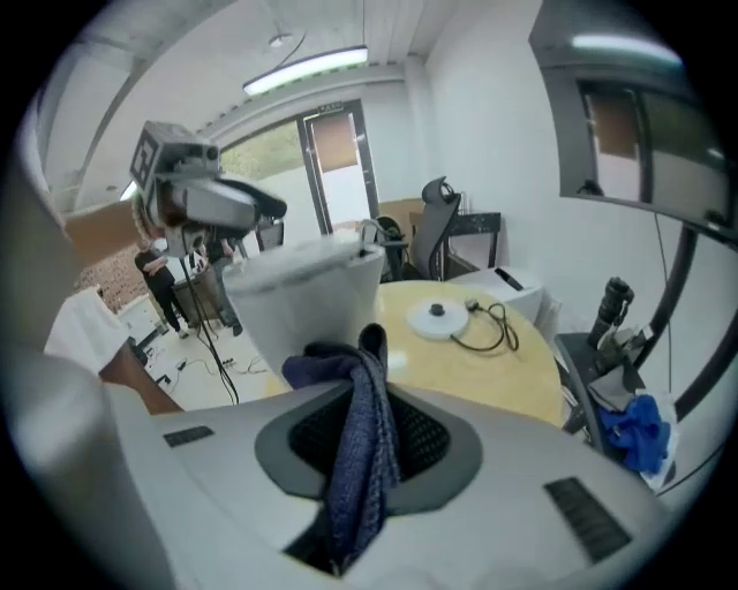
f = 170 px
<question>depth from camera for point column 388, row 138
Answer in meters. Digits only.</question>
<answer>1.84</answer>
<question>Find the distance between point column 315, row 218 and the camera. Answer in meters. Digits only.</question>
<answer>2.56</answer>
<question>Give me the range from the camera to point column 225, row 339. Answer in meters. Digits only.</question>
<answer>1.70</answer>
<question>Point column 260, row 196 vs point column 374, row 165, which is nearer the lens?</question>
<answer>point column 260, row 196</answer>
